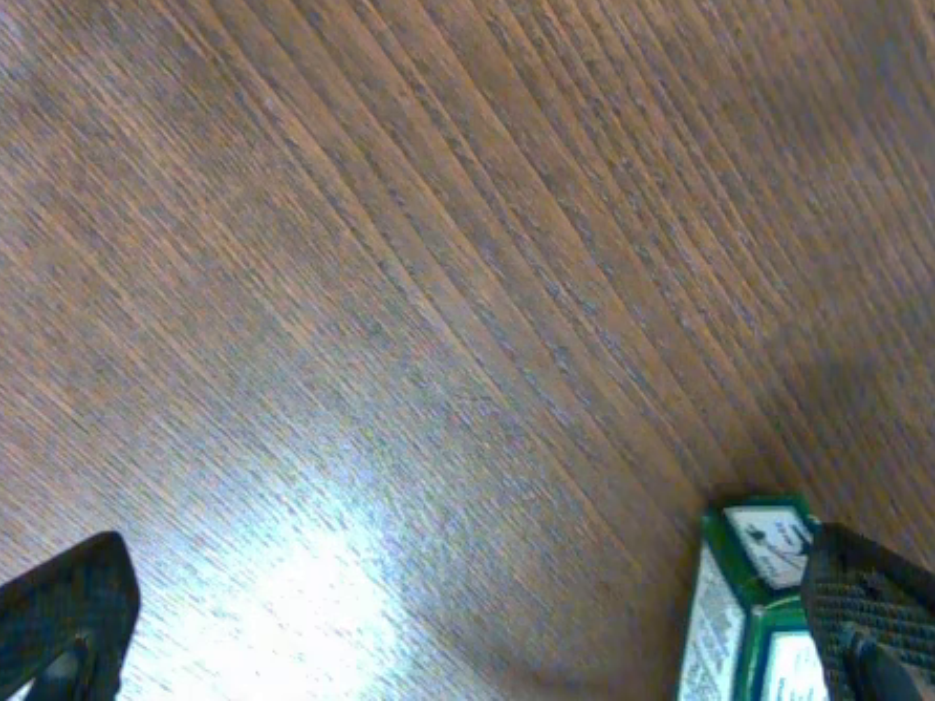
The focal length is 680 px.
Input: The gripper needs to line up with the green box at pixel (751, 657); what side-to-side move does that take, in centimetres? A rough figure will do.
Output: right by 5
Input: In the end effector's frame, where vertically is the green box at pixel (751, 657) compared with the gripper's line of pointing, in centimetres? A rough figure will do.
Output: down by 4
Input: How far forward of the tool tip is the green box at pixel (751, 657), along the tool axis, in centimetres? A rough figure will do. Leave out the unit.
Output: 2
